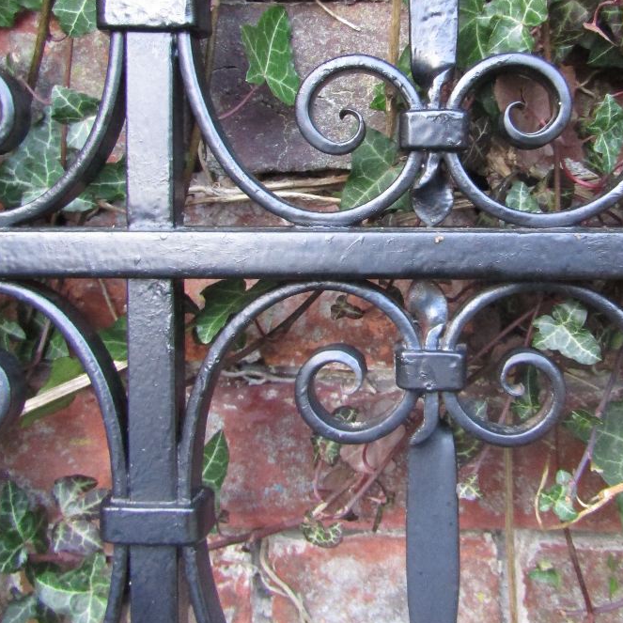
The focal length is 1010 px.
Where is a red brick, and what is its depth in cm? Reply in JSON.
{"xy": [380, 605], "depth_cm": 49.9}
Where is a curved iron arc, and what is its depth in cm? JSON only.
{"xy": [193, 473], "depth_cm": 40.1}
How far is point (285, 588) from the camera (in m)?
0.497
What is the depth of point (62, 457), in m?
0.497
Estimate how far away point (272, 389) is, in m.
0.492
